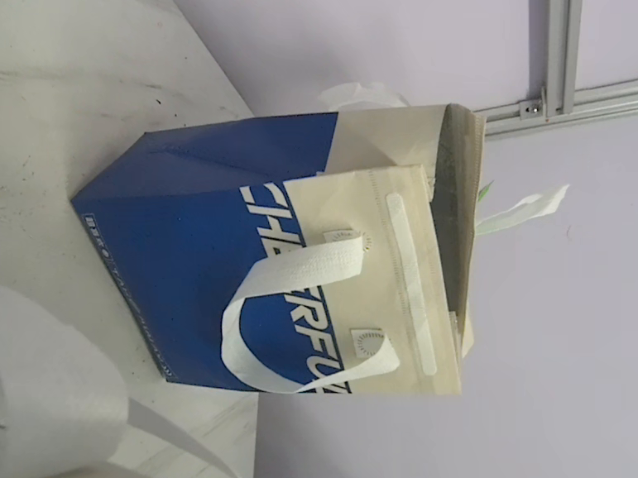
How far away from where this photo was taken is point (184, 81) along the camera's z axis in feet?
2.015

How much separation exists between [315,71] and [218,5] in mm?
157

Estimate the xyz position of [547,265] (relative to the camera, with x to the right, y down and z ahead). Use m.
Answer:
(0.279, 0.032, 0.756)

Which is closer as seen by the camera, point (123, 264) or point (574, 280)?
point (123, 264)

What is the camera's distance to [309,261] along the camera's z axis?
0.364 m

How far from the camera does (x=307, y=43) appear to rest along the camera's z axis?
706 millimetres

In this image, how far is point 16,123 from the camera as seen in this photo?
0.378 metres

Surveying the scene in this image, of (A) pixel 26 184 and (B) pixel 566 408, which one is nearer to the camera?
(A) pixel 26 184

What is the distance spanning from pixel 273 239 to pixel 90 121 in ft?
0.662

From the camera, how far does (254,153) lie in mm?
396

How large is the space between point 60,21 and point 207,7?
0.249 meters

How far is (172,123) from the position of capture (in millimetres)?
581

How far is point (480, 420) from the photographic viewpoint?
0.713m

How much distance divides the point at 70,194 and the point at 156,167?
7.4cm

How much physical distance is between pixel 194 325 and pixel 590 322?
0.500 metres

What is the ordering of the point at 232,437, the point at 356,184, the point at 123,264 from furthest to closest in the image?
the point at 232,437 → the point at 123,264 → the point at 356,184

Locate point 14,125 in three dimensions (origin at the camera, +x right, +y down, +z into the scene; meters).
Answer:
(-0.219, -0.077, 0.375)

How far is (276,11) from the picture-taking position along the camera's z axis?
26.08 inches

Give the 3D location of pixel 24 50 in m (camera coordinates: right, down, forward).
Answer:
(-0.220, -0.131, 0.391)

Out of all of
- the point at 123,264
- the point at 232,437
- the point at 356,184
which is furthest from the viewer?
the point at 232,437

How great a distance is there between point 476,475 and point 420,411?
9.2 centimetres

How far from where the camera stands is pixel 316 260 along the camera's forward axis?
1.193 feet

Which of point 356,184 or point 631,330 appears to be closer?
point 356,184
